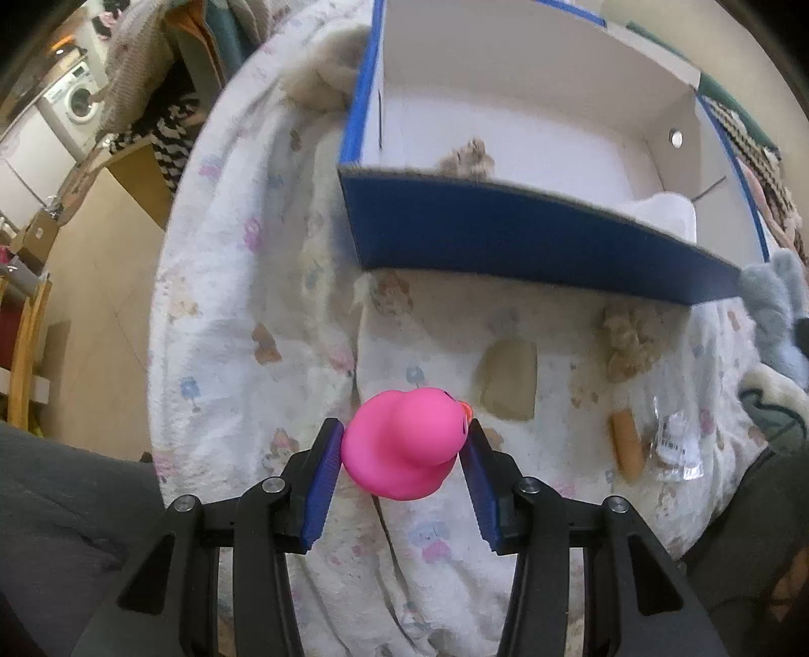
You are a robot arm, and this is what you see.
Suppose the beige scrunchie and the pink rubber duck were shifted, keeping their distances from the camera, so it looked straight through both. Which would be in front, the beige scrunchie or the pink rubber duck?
The pink rubber duck.
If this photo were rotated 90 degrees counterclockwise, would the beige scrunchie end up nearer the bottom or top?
Top.
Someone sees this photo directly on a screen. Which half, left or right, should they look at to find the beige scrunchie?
Right.
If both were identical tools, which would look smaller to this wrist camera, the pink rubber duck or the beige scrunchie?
The beige scrunchie.
